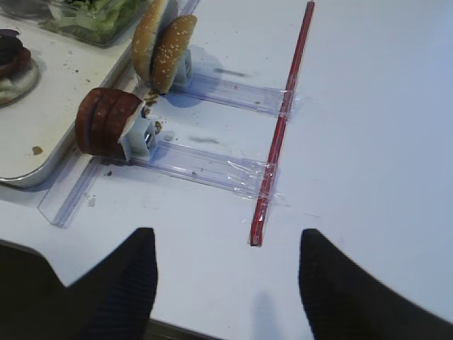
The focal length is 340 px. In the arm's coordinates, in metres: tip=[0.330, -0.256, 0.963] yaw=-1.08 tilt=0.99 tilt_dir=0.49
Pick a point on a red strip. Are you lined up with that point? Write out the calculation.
Red strip: at (283, 120)
Spot straight below the gripper: (225, 335)
Error right in the image ~ 0.064 m
Error up in the image ~ 0.213 m
Image right, in the arm's axes = (cos(yaw), sin(yaw)) = (cos(-1.08), sin(-1.08)) = (0.471, -0.882)
Image up, in the arm's axes = (-sin(yaw), cos(yaw)) = (0.882, 0.471)
Move = error right * image right + error up * image up = 0.064 * (0.471, -0.882) + 0.213 * (0.882, 0.471) = (0.218, 0.044) m
New position = tip + move = (0.330, -0.256) + (0.218, 0.044) = (0.548, -0.212) m
Length of the move = sqrt(0.218**2 + 0.044**2) = 0.222 m
Lined up (within 0.02 m)? 0.222 >= 0.02, so no
